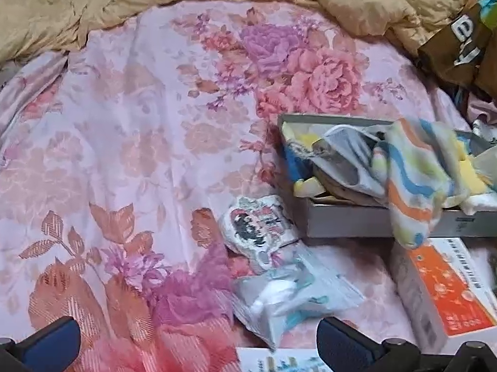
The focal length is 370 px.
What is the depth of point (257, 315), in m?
0.250
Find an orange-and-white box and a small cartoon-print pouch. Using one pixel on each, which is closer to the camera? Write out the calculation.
Orange-and-white box: at (450, 291), depth ~ 26.4 cm
Small cartoon-print pouch: at (258, 228), depth ~ 32.9 cm
Depths: 26.4 < 32.9
Closer: orange-and-white box
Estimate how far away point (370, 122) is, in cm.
49.9
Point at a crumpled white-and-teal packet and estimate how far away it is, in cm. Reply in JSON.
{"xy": [288, 301], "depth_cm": 24.4}
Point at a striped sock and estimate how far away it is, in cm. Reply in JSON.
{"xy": [415, 184], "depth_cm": 26.2}
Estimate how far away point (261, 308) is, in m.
0.250
